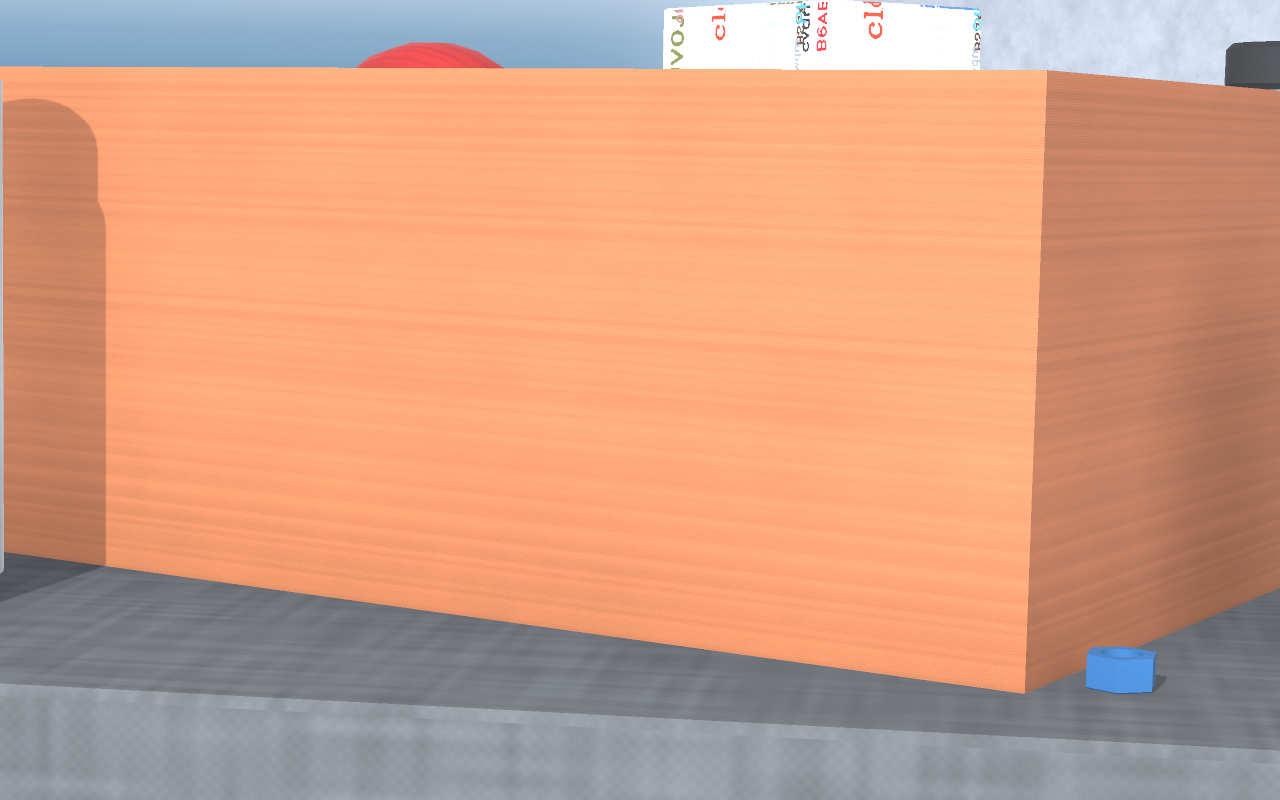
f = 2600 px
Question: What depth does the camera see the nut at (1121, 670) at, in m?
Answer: About 0.505 meters.

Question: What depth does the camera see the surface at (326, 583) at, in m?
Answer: About 0.595 meters.

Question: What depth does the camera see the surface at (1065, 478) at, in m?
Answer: About 0.515 meters.

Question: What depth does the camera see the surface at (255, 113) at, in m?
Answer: About 0.596 meters.

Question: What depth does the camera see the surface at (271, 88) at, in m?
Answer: About 0.593 meters.

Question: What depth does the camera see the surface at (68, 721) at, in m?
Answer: About 0.491 meters.

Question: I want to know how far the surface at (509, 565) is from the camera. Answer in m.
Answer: About 0.567 meters.

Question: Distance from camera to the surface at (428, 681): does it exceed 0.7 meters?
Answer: Nope.

